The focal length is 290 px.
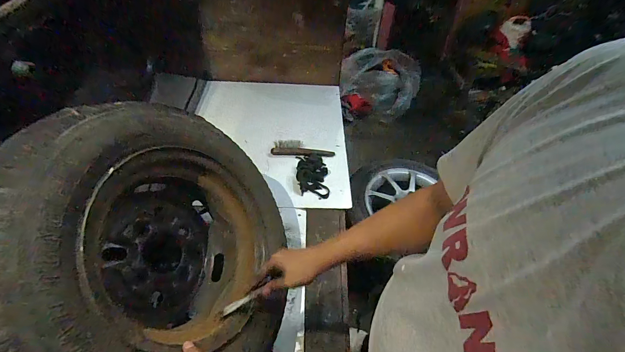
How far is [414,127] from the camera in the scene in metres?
2.025

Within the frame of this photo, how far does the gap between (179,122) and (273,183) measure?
1.298ft

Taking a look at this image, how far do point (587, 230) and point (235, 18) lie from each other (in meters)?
1.046

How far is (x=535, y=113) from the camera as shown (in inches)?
8.97

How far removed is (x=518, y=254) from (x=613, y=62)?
14.5cm

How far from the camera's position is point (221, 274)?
0.603 m

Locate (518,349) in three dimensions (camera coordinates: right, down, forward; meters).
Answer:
(0.123, 0.104, 0.176)

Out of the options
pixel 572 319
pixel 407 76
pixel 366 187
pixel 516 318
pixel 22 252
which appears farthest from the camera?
pixel 407 76

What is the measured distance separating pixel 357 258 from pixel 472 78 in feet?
5.443

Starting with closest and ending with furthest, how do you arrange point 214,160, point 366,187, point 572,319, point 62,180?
point 572,319 → point 62,180 → point 214,160 → point 366,187

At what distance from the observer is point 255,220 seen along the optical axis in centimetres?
65.1

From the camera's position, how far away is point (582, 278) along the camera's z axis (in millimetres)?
155

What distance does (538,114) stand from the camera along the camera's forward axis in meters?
0.226

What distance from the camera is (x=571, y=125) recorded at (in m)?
0.201

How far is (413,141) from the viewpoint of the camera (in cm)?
209.5

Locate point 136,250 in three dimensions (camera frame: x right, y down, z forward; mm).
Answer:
(-301, 127, 505)

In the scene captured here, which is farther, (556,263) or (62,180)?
(62,180)

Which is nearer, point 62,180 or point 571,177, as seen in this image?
point 571,177

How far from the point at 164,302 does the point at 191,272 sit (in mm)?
69

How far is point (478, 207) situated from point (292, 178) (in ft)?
2.309

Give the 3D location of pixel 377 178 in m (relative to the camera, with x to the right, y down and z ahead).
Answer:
(0.284, 0.013, 1.292)

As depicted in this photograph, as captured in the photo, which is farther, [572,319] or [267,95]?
[267,95]

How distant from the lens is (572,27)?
1.043 m
